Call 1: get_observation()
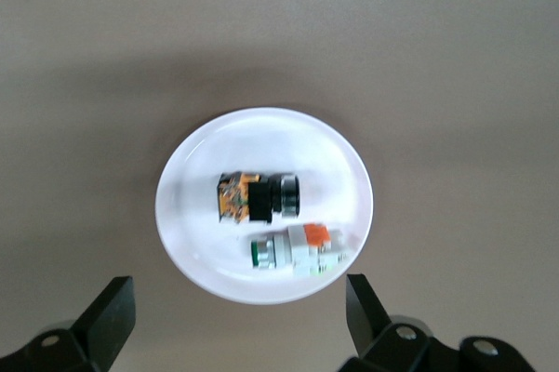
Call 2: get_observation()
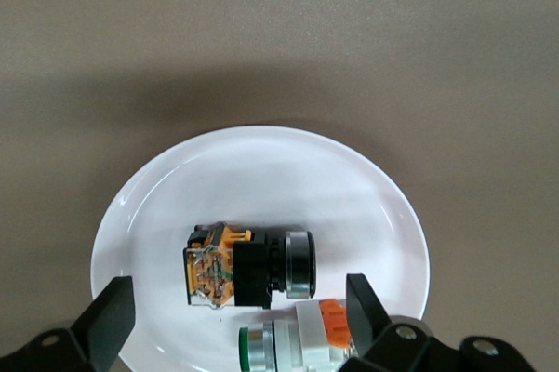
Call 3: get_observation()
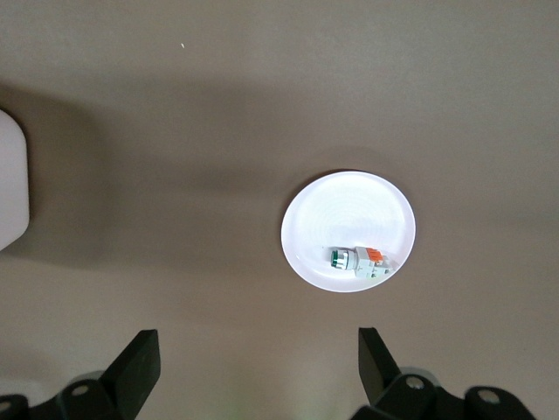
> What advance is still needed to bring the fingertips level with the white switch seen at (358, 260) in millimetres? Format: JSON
{"answer_mm": 299}
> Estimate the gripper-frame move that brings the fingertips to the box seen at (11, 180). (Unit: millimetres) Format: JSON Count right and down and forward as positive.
{"right_mm": -328, "down_mm": -68, "forward_mm": 272}
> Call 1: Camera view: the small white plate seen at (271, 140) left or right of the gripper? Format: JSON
{"answer": "right"}
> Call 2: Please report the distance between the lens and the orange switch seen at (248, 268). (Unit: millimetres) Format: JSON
{"answer_mm": 181}
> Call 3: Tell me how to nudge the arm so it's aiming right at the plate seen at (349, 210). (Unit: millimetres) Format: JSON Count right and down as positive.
{"right_mm": 109, "down_mm": -25}
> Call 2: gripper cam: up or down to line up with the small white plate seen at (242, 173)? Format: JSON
{"answer": "up"}
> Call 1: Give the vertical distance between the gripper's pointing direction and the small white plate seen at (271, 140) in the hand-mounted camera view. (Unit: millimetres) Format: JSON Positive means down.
{"down_mm": -51}
